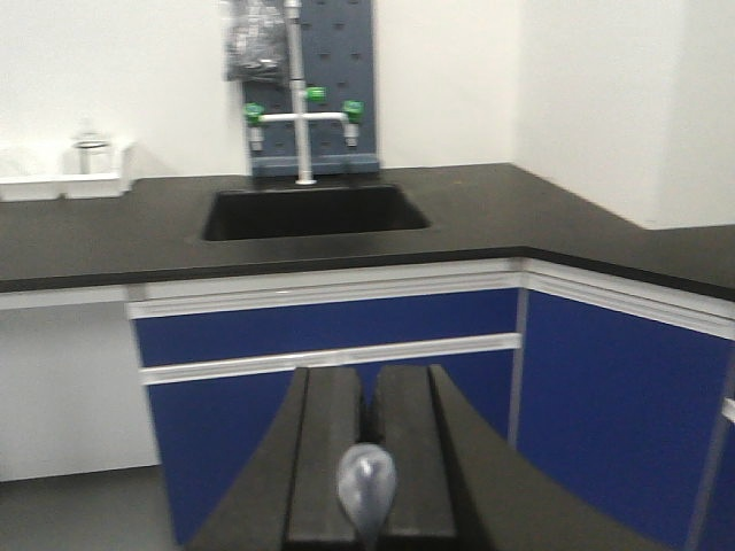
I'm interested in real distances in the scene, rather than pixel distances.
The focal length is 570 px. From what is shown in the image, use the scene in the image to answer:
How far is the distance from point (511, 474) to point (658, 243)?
3.674 feet

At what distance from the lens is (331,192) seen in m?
1.512

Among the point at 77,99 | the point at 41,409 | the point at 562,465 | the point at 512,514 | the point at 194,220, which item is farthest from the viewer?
the point at 77,99

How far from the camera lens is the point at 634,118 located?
115.0 centimetres

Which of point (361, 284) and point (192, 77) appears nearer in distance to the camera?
point (361, 284)

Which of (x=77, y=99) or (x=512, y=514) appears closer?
(x=512, y=514)

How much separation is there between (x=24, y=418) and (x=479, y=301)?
46.13 inches

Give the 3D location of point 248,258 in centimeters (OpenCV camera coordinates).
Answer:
(-22.3, -0.1, 105.1)

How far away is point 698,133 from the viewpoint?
108.5 cm

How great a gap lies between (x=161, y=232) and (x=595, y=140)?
98.7 cm

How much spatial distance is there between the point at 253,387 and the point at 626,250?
0.756 meters

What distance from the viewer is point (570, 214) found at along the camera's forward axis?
1257 mm

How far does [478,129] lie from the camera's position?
5.732 ft

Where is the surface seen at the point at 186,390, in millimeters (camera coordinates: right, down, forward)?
(-355, 257, 1106)

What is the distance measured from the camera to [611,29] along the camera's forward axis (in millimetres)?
1199

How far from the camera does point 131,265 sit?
1.025m

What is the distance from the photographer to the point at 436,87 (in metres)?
1.688
